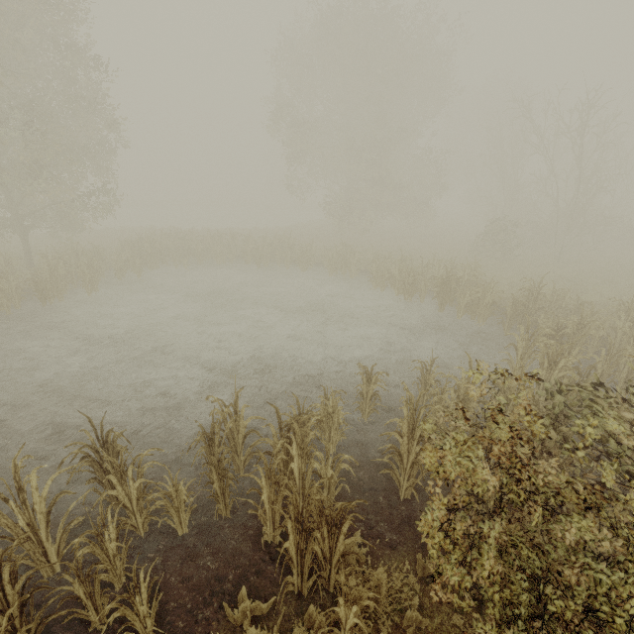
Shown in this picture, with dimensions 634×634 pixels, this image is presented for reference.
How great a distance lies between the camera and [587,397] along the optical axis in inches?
186

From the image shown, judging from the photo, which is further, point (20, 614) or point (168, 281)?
point (168, 281)

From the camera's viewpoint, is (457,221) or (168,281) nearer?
(168,281)

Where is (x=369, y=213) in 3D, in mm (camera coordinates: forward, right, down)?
(26641, 4454, -8700)

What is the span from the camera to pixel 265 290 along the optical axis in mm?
16203

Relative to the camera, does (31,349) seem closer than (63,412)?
No

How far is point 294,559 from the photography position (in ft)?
12.8

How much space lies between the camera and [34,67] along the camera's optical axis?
47.4 ft

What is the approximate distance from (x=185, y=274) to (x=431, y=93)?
2564 centimetres

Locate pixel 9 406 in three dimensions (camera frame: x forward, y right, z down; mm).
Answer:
(7613, -7387, 2153)

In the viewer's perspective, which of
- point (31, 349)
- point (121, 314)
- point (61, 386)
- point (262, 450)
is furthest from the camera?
point (121, 314)

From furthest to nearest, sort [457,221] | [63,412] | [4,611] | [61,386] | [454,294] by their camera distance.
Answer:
1. [457,221]
2. [454,294]
3. [61,386]
4. [63,412]
5. [4,611]

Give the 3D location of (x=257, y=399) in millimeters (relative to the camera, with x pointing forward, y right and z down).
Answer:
(8109, -1533, 2116)

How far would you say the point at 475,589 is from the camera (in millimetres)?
4207

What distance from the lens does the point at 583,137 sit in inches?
738

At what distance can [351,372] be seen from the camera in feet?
30.8

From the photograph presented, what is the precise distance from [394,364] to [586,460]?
23.7ft

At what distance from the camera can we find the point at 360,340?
1138 centimetres

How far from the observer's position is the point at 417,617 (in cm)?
392

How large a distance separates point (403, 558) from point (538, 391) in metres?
3.45

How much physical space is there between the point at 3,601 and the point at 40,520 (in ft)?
3.11

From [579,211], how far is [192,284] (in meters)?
24.8
